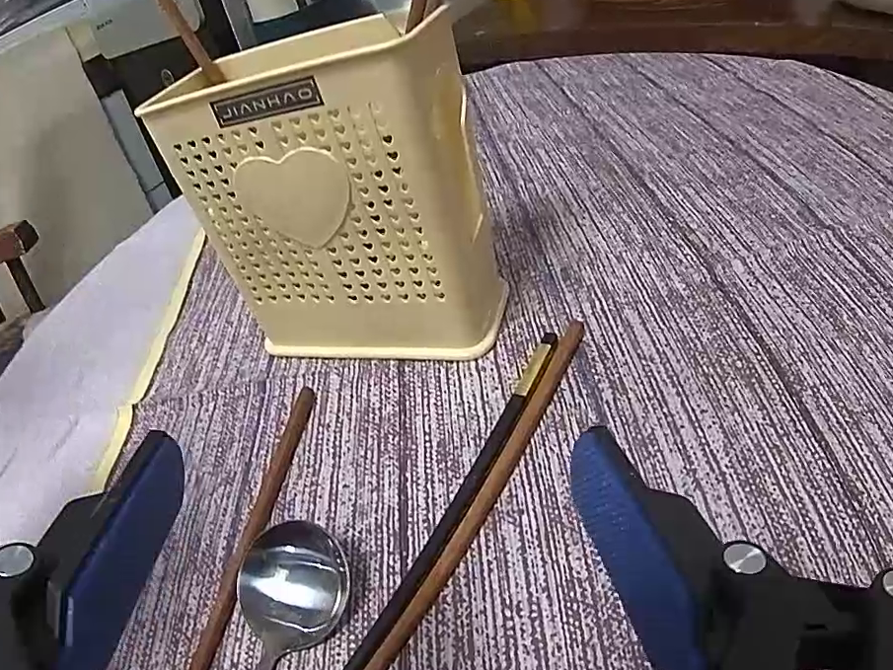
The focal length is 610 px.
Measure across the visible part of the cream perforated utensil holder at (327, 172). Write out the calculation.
Physical size ≈ 16.6 cm
Edge pixels: (288, 39), (353, 356)
Size in the image = √((353 − 288)² + (356 − 39)²) = 324 px
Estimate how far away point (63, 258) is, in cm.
98.6
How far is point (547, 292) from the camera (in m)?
0.31
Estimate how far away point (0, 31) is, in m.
0.89
